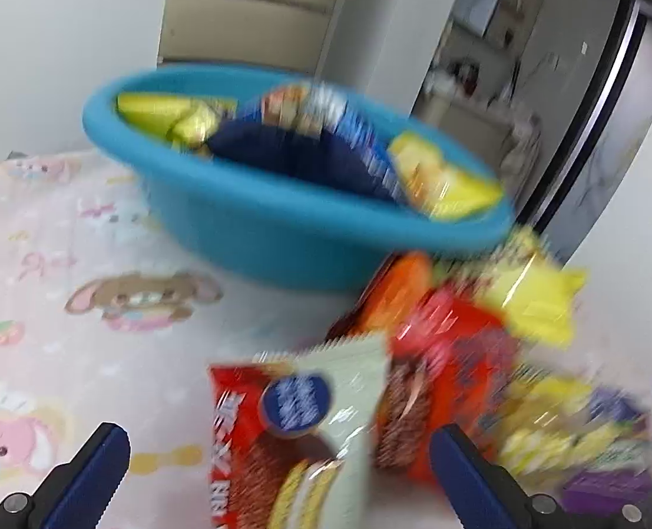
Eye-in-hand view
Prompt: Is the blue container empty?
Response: No, it holds packets.

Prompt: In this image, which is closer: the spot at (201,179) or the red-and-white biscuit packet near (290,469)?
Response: the red-and-white biscuit packet near (290,469)

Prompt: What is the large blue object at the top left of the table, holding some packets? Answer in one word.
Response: Basin

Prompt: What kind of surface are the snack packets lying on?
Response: They are on a table with a pale covering printed with cartoon animals.

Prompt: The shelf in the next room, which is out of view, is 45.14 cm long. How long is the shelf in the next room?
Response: 45.14 cm

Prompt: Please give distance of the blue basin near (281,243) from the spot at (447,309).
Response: 9.5 centimetres

